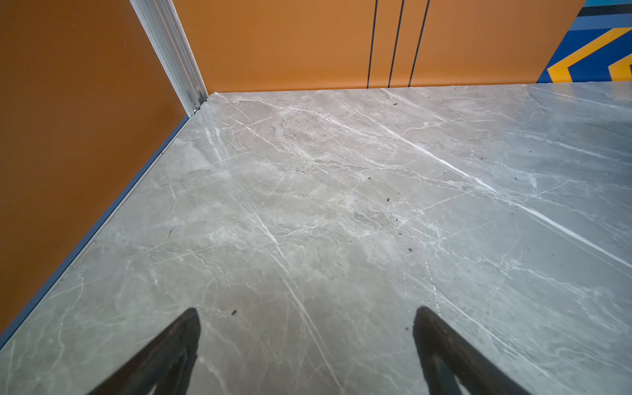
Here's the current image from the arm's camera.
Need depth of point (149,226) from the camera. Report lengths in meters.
~0.226 m
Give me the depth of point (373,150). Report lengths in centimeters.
~27.2 cm
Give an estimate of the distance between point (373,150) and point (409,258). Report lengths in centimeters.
~13.5 cm
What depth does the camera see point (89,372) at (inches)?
~5.9 in
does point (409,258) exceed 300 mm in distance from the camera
no
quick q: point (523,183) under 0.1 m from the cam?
no
